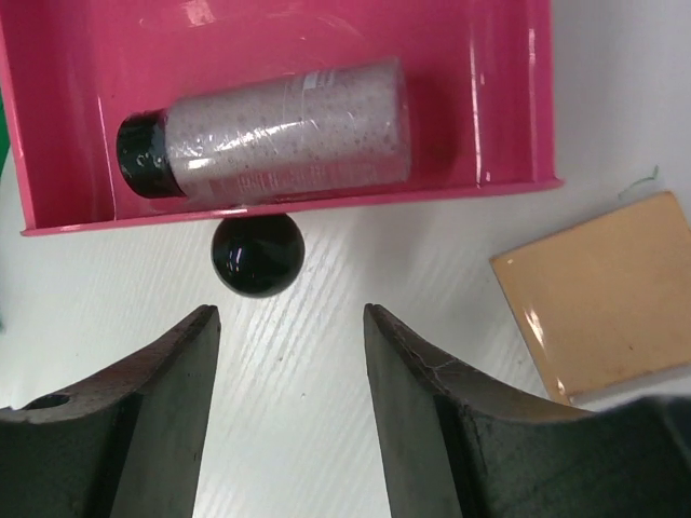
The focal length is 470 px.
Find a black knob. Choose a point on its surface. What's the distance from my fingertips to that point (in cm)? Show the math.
Where the fingertips would meet: at (288, 313), depth ≈ 15.0 cm
Black knob: at (257, 254), depth ≈ 14.1 cm
Ahead = object depth − fingertip depth = 14.1 − 15.0 = -0.9 cm
Right of the fingertips ≈ -0.9 cm
Down from the fingertips ≈ -1.9 cm
Total distance = √(ahead² + right² + down²) = √((-0.9)² + (-0.9)² + (-1.9)²) = 2.3 cm
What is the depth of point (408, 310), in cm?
21.1
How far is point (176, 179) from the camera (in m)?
0.143
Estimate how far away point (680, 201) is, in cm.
17.5
